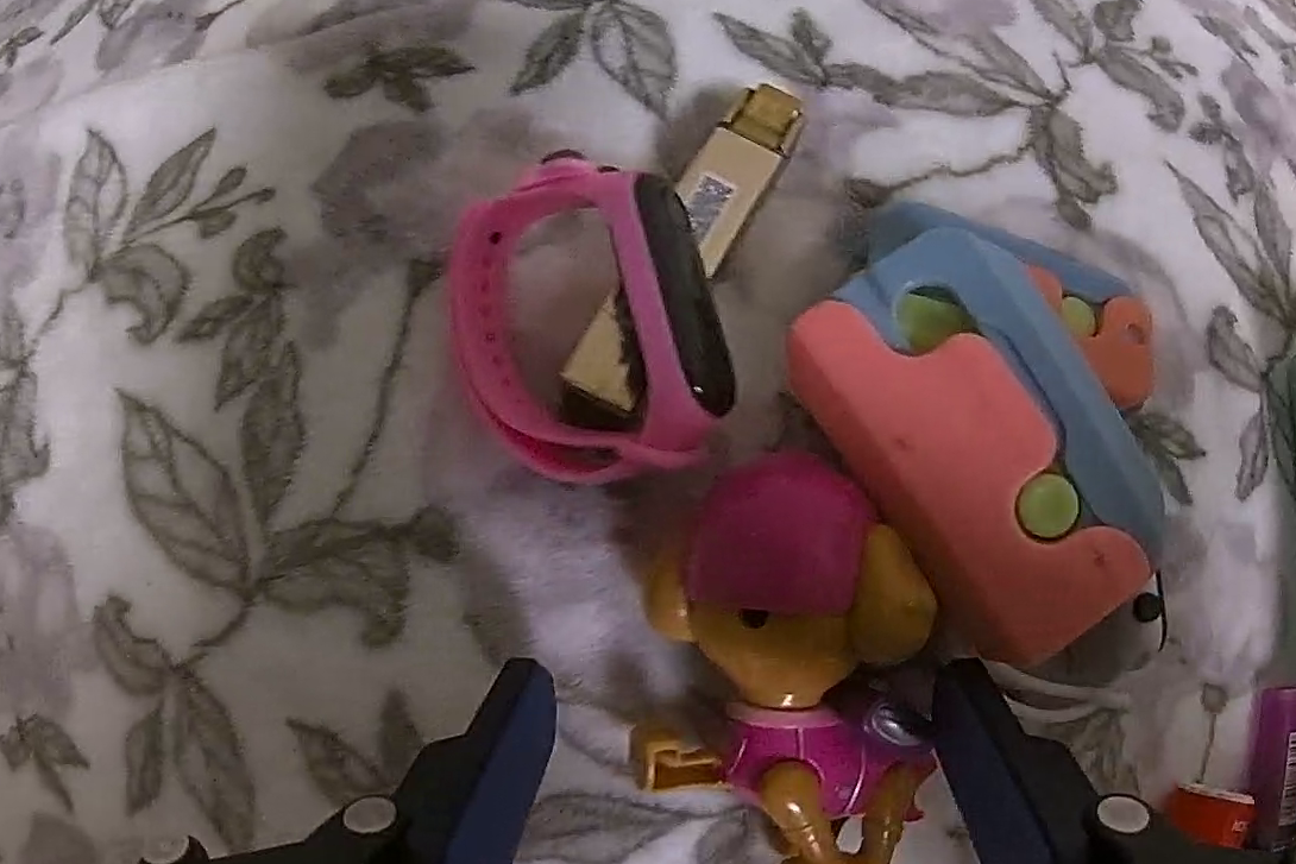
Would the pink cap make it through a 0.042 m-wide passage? yes
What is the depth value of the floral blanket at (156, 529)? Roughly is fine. The photo places the floral blanket at a depth of 0.12 m.
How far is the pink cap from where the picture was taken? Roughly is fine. Along the camera's viewing axis, the pink cap is 0.11 m out.
